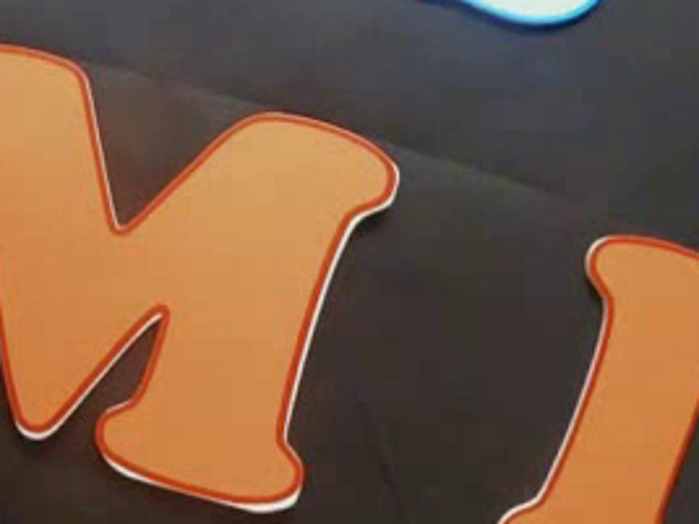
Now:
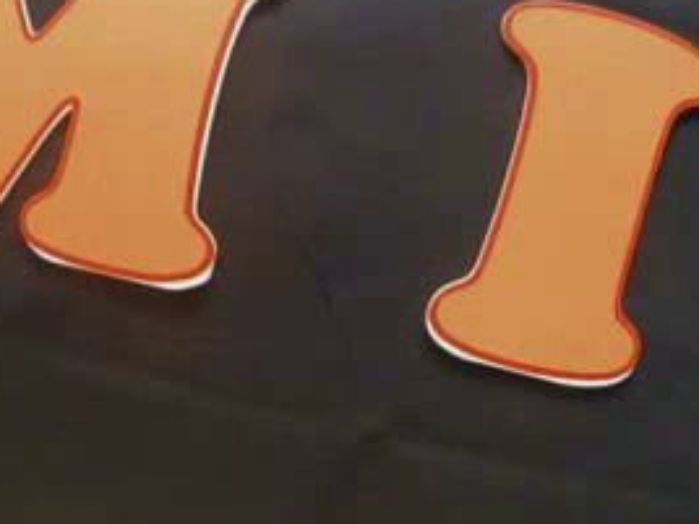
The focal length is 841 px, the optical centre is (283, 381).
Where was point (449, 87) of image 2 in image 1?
[529, 315]
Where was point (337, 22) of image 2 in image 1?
[428, 242]
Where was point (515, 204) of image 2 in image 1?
[582, 435]
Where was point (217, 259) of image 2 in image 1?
[304, 484]
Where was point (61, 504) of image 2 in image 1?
out of view
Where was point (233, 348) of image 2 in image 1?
out of view
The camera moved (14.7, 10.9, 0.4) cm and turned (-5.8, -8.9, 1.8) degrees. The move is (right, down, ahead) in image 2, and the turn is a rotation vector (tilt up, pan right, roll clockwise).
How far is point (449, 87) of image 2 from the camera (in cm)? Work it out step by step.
Match in image 1: (529, 315)
Lens distortion: too large to triangulate
Estimated depth ~ 52.9 cm
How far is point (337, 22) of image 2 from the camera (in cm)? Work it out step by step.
Match in image 1: (428, 242)
Lens distortion: too large to triangulate
Estimated depth ~ 52.6 cm
